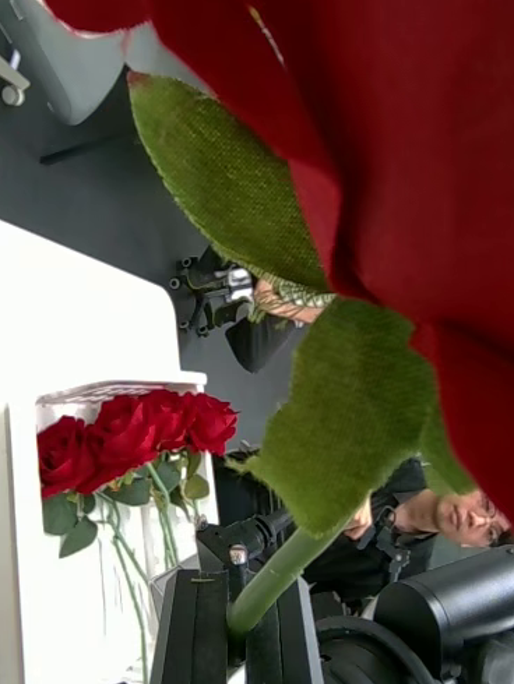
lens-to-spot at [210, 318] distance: 2.93m
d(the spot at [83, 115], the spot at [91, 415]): 0.93m
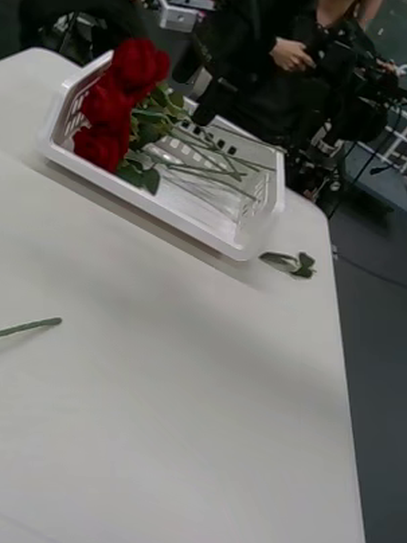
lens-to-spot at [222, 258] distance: 0.82m
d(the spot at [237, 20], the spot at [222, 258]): 0.37m
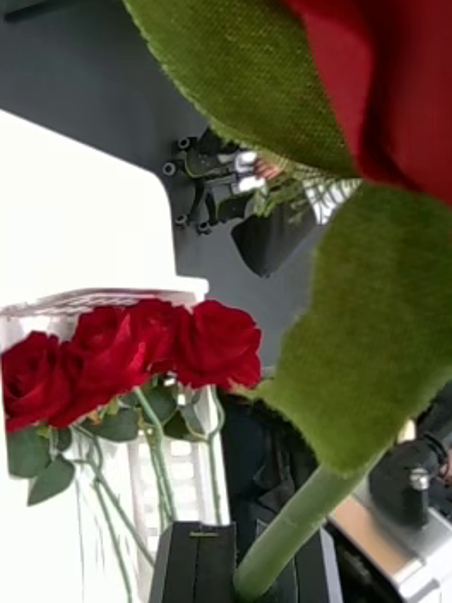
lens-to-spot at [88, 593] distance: 0.69m
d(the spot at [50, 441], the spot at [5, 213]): 0.22m
